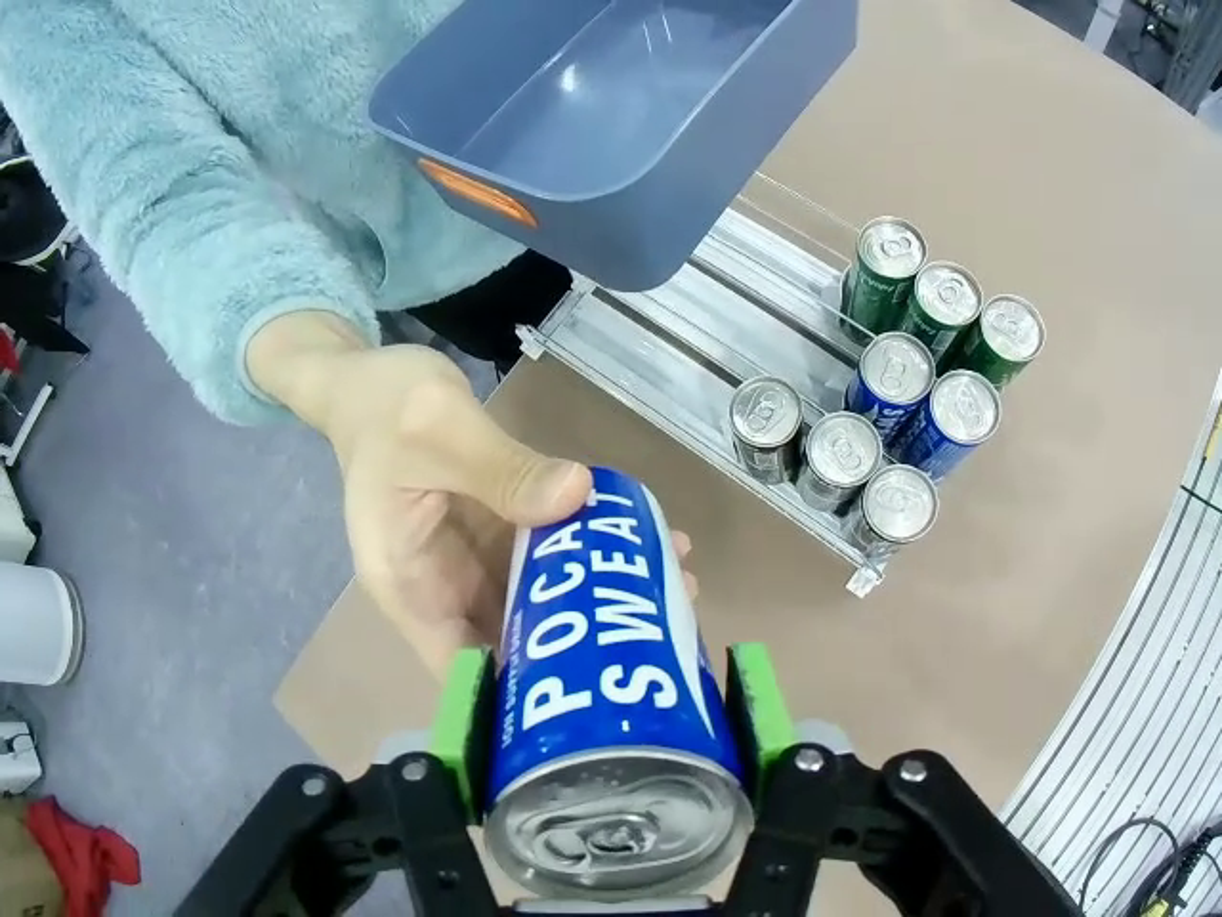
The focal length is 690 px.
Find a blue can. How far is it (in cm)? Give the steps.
Pixel: (596, 621)
Edges: (494, 725), (706, 661)
Apparent size = sqrt((706 - 494)^2 + (725 - 661)^2) = 221 px
True size ≈ 4.4 cm
Depth = focal length * true size / apparent size = 690 * 4.4 / 221 = 13.7 cm
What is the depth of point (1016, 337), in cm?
42.0
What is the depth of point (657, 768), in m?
0.103
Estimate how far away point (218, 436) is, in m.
1.737
